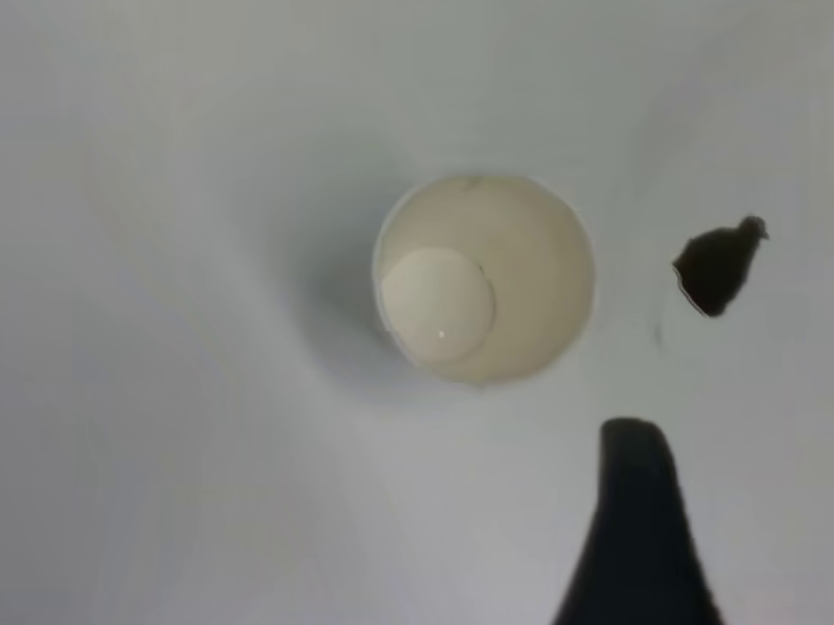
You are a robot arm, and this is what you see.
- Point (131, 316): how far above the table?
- Point (131, 316) is 0.000 metres above the table.
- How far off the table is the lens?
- The lens's height over the table is 0.488 metres.
